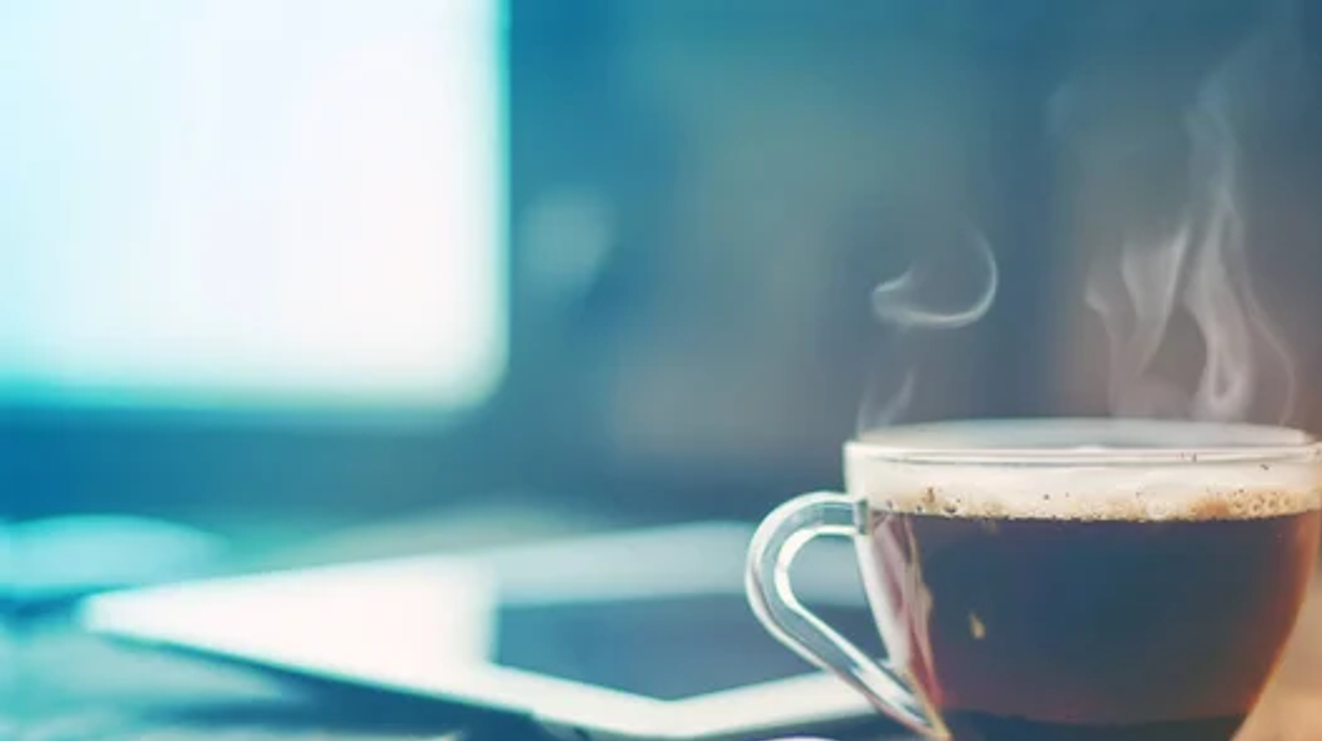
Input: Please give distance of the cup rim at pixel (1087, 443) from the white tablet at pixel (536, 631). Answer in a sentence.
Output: The real-world distance between the cup rim at pixel (1087, 443) and the white tablet at pixel (536, 631) is approximately 0.144 meters.
